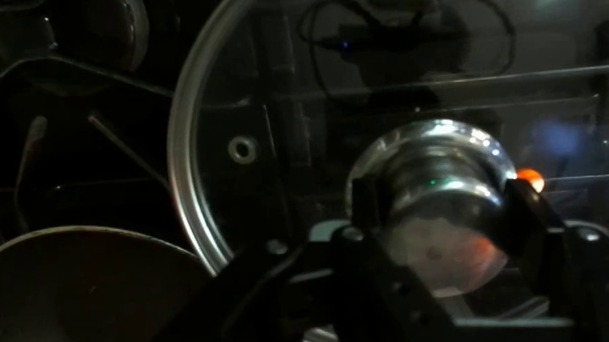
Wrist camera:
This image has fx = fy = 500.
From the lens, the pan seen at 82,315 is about 37.1 cm away.
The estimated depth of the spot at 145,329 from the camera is 37.4 cm.
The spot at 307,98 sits 18.7 cm from the camera.
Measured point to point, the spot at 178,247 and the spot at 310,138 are 12.6 cm apart.
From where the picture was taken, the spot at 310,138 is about 19.3 cm away.
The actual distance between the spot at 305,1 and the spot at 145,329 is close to 29.1 cm.
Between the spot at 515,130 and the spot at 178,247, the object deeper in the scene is the spot at 178,247.
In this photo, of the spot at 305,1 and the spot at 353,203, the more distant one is the spot at 305,1.
